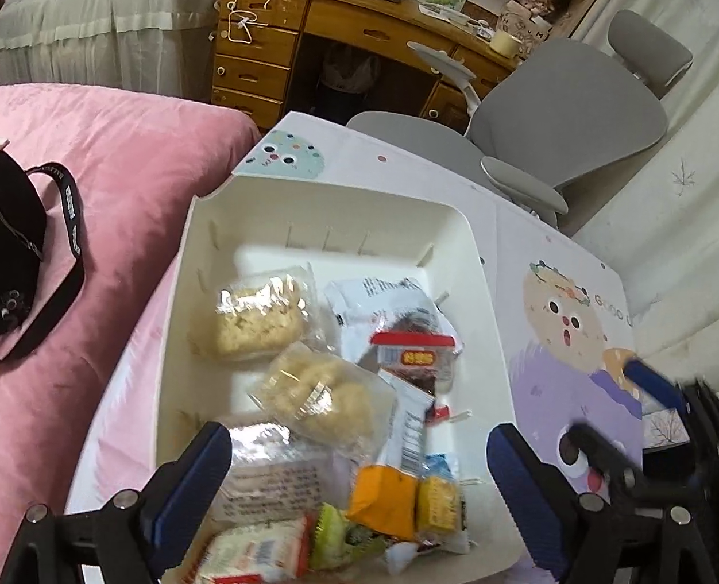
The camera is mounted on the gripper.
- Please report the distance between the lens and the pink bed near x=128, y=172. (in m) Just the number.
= 0.497
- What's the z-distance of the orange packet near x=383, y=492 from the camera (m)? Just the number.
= 0.192
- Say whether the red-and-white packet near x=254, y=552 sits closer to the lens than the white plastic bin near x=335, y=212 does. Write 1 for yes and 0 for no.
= 1
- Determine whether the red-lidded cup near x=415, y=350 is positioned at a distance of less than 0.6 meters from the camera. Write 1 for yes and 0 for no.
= 1
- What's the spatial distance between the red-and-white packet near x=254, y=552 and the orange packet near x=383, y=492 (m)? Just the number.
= 0.090
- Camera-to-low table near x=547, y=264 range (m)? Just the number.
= 0.477
